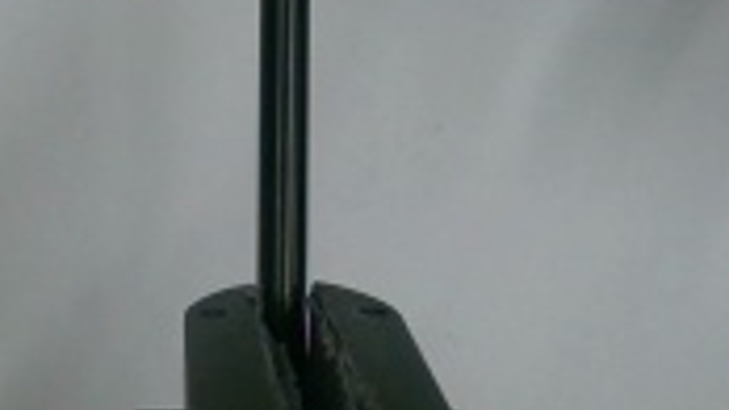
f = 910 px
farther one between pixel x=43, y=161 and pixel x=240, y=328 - pixel x=43, y=161
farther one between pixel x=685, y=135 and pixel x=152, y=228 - pixel x=685, y=135
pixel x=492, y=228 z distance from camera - 18.9 centimeters
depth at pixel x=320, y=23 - 19.8 centimeters
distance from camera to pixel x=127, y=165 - 18.0 centimeters
